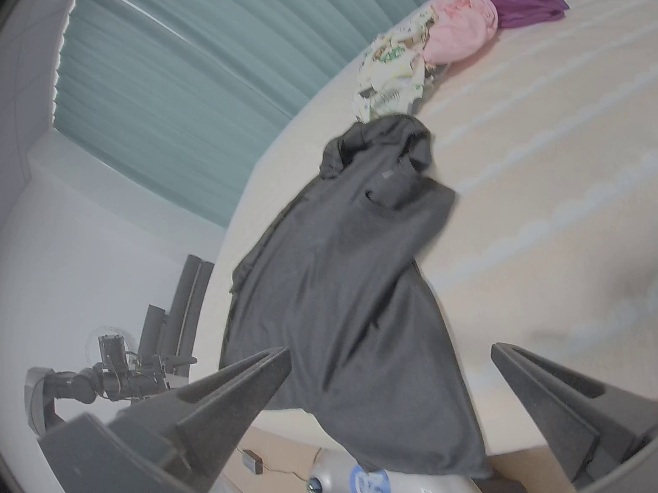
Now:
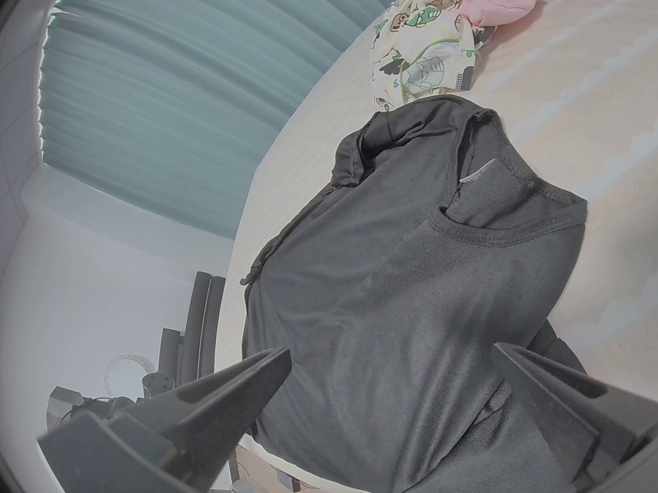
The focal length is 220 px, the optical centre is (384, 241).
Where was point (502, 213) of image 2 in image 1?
[404, 199]
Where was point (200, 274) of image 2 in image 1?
[190, 257]
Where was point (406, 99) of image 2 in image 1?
[373, 118]
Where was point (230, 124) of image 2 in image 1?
[236, 116]
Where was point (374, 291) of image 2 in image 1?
[326, 252]
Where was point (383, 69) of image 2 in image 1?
[360, 93]
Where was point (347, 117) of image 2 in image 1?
[335, 126]
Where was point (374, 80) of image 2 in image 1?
[353, 101]
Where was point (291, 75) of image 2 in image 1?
[298, 77]
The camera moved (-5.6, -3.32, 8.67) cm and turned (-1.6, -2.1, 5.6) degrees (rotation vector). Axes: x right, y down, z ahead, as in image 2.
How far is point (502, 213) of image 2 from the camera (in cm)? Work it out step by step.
Match in image 1: (404, 199)
Lens distortion: too large to triangulate
Estimated depth ≈ 13.8 cm
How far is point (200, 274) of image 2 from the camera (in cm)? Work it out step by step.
Match in image 1: (190, 257)
Lens distortion: too large to triangulate
Estimated depth ≈ 183.7 cm
